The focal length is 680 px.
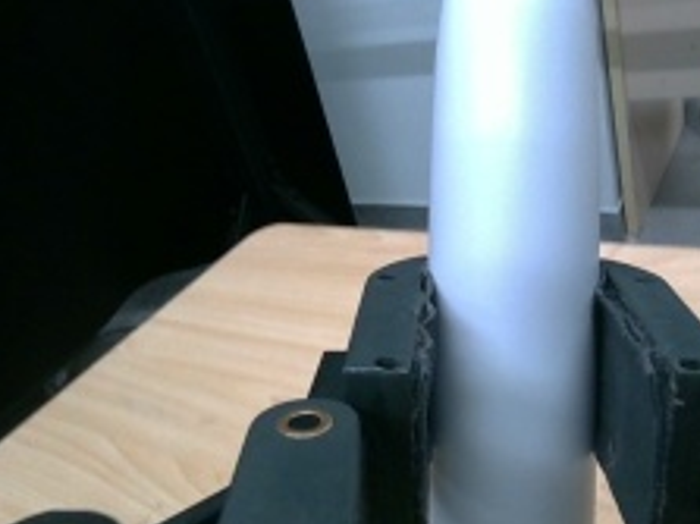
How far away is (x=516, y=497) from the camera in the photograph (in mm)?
86

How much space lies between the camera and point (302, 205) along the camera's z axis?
1.428 m

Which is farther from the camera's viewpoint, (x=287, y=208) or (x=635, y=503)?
(x=287, y=208)

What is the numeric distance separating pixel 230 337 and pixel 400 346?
40.0 cm

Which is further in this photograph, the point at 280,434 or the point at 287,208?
the point at 287,208

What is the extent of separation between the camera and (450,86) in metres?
0.090

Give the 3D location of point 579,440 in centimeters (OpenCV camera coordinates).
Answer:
(3.1, 2.4, 8.8)

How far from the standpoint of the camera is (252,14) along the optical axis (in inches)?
49.97

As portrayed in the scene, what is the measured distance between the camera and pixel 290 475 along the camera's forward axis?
0.205ft

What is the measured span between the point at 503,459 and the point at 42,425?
16.65 inches

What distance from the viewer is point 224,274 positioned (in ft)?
1.796

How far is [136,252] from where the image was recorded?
110.6 cm

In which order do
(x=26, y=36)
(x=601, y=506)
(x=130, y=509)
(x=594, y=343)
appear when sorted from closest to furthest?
(x=594, y=343), (x=601, y=506), (x=130, y=509), (x=26, y=36)

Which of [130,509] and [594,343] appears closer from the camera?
[594,343]

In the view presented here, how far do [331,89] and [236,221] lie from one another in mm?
414

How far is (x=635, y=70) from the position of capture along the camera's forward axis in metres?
1.251

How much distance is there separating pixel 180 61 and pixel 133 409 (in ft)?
2.865

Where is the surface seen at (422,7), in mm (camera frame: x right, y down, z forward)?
(146, -501, 1344)

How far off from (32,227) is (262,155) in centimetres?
48.0

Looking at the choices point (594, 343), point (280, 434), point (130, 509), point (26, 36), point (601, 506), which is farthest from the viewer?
point (26, 36)

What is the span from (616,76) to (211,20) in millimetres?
746

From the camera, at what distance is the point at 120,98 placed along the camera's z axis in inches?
42.63

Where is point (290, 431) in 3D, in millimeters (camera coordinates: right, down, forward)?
(-6, 17, 70)
